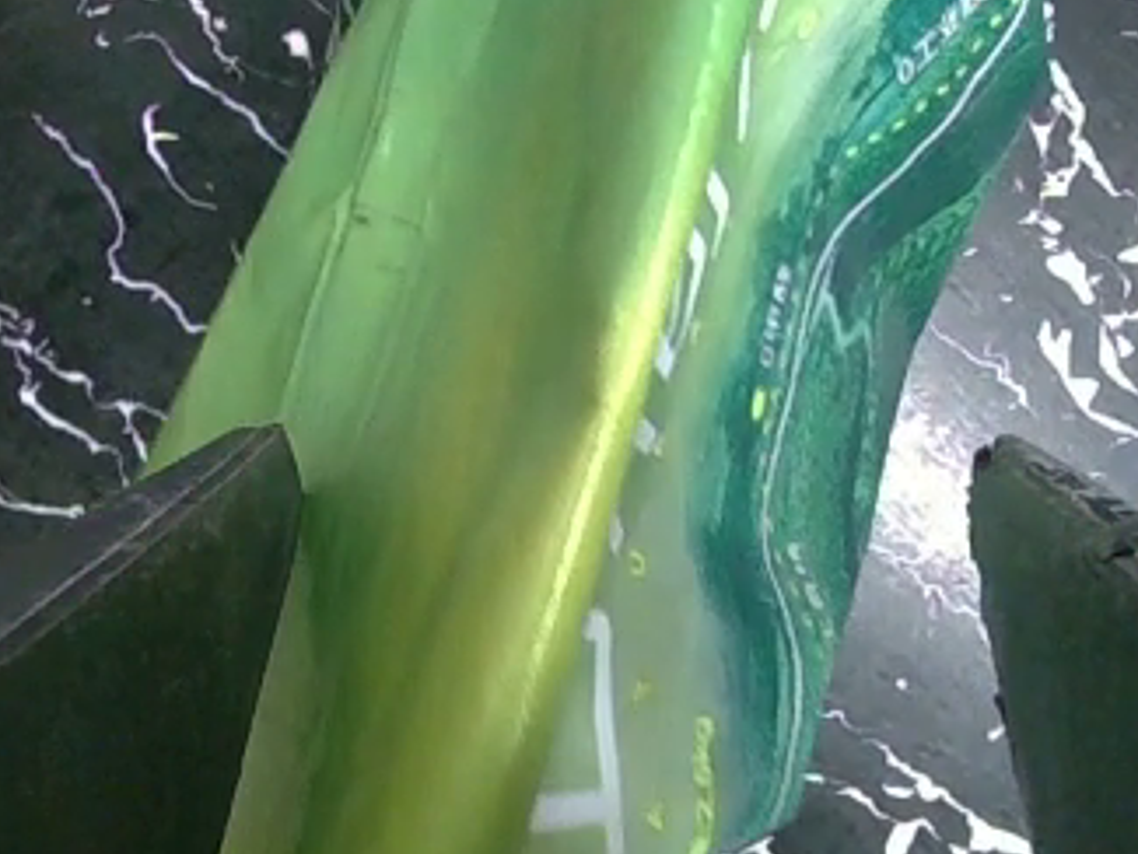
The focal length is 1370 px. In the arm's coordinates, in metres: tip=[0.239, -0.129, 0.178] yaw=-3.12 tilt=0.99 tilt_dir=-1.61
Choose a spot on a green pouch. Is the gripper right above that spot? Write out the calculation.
Green pouch: pixel (681, 89)
Spot straight below the gripper: (624, 469)
Offset right in the image ≈ 0.003 m
Offset up in the image ≈ 0.037 m
Image right, in the arm's axes = (cos(yaw), sin(yaw)) = (cos(-3.12), sin(-3.12)) = (-1.000, -0.022)
Image up, in the arm's axes = (-sin(yaw), cos(yaw)) = (0.022, -1.000)
Move = offset right · image right + offset up · image up = 0.003 · (-1.000, -0.022) + 0.037 · (0.022, -1.000) = (-0.002, -0.037) m
Target = tip + move = (0.239, -0.129) + (-0.002, -0.037) = (0.237, -0.166) m
Distance to move = √((-0.002)² + (-0.037)²) = 0.037 m
Lined up (within 0.02 m)? 0.037 ≥ 0.02, so no
